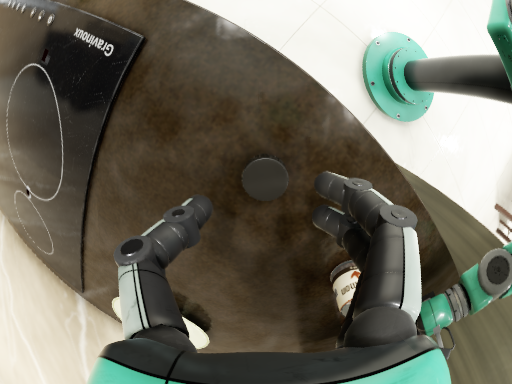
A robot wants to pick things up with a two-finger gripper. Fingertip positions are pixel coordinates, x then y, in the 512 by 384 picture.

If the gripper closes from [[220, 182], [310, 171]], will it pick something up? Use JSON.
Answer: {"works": true}

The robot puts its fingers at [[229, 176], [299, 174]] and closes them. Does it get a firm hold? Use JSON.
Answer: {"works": true}

